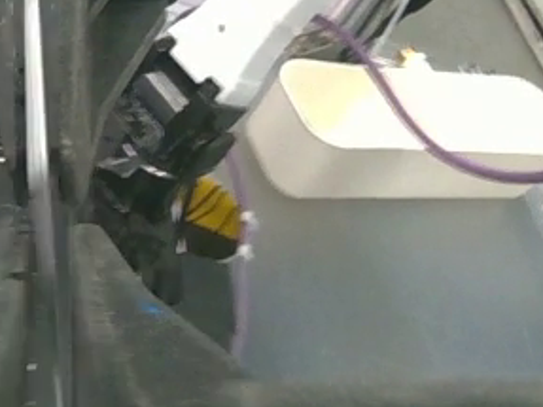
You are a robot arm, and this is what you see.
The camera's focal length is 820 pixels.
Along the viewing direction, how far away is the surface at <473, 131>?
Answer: 819 mm
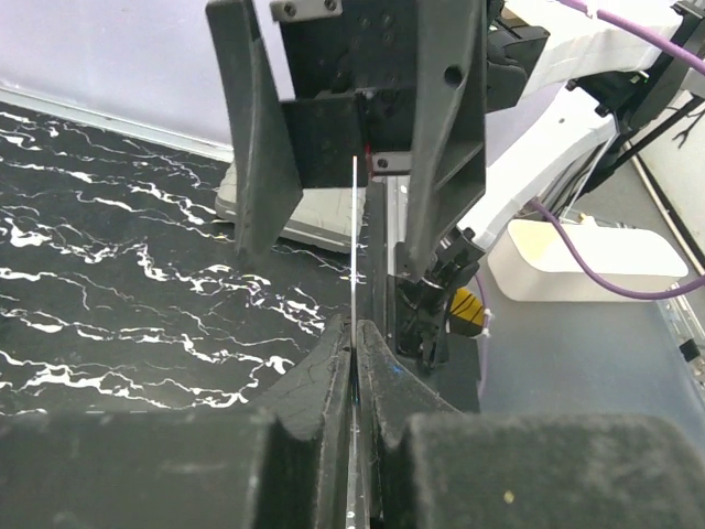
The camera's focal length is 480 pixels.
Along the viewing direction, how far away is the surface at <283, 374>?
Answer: 537 mm
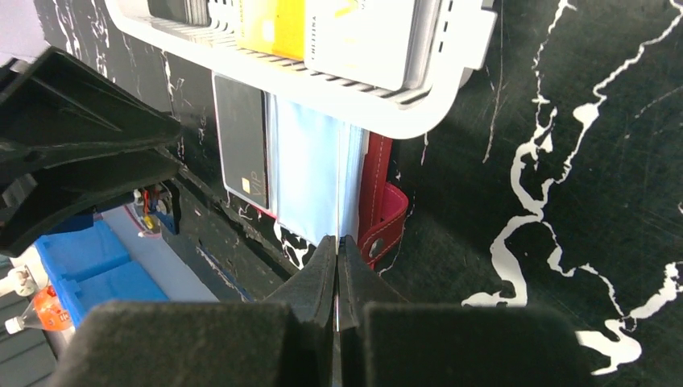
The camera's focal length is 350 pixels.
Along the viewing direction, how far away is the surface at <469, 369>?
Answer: 29 mm
